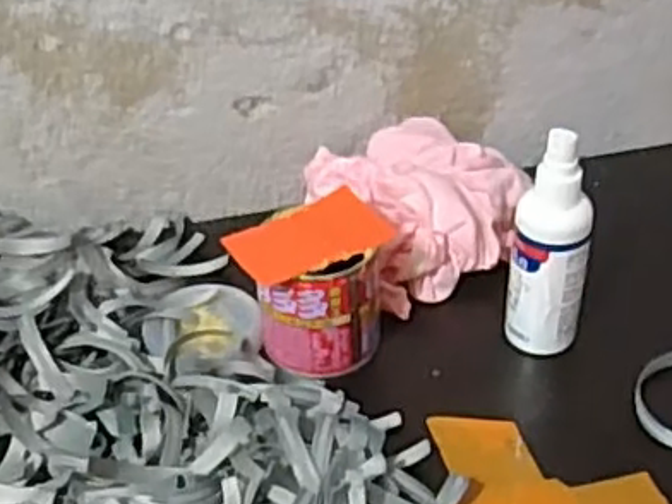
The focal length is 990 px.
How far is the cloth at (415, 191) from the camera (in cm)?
61.5
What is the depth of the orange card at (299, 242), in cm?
52.0
